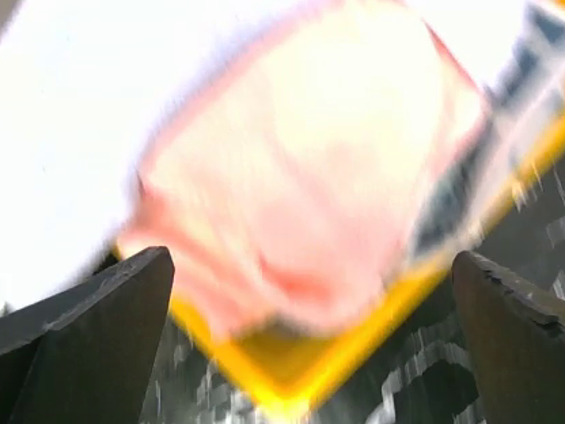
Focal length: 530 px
(1) Guess how far the point at 245,36 is from the lens. I need it in inches. Answer in JSON.
Solution: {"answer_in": 8.6}
(2) If you stretched a string from the point at 391,159 straight to the point at 338,75, how long would it be, in inches? Answer in JSON.
Solution: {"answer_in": 1.7}
(3) If I'm looking through this camera, how far away is the point at 394,272, in inches? Answer in JSON.
Solution: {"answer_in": 10.4}
(4) From the camera's viewpoint, is the point at 452,367 closer in than the point at 391,159? Answer in JSON.
Solution: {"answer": false}
(5) What is the depth value of the point at 79,401, in inches? Answer in JSON.
Solution: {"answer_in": 3.9}
